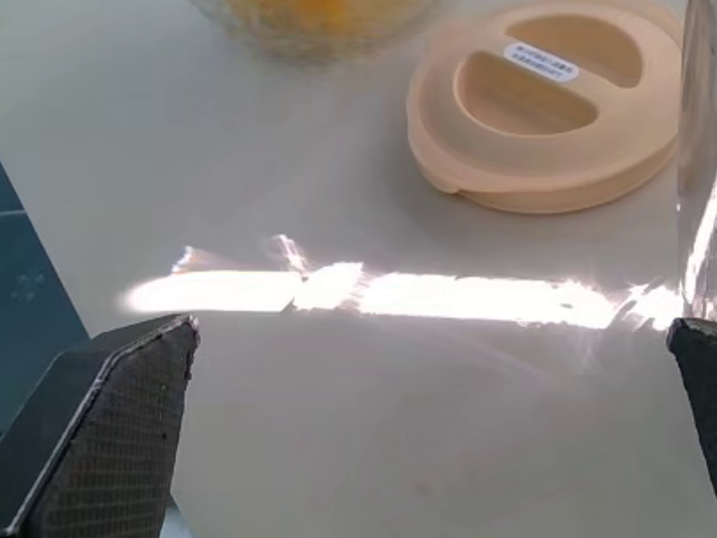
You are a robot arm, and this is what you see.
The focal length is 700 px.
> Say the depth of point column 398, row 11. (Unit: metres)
0.380 metres or so.
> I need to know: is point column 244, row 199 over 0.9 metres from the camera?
nope
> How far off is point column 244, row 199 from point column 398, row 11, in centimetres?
I get 13.2 centimetres.
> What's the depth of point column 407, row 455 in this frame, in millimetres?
Approximately 252 millimetres.
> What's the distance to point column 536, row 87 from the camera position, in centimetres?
It's roughly 31.3 centimetres from the lens.
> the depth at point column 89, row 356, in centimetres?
Depth: 7.8 centimetres.
